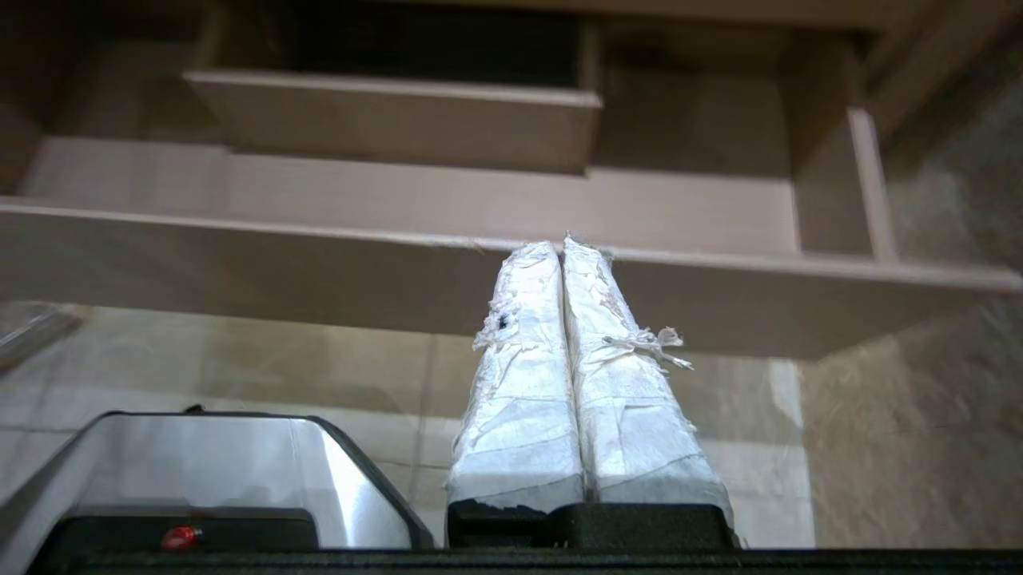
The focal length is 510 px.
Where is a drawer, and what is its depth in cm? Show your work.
Location: (371, 90)
Endpoints: (190, 69), (598, 95)
Span in pixels = sqrt((598 - 190)**2 + (95 - 69)**2) = 409 px
Physical span ~ 42.3 cm
Distance = focal length * physical span / span in pixels = 510 * 42.3 / 409 = 52.7 cm
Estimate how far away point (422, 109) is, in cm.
53.7
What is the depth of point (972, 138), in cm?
49.3
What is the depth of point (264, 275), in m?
0.465
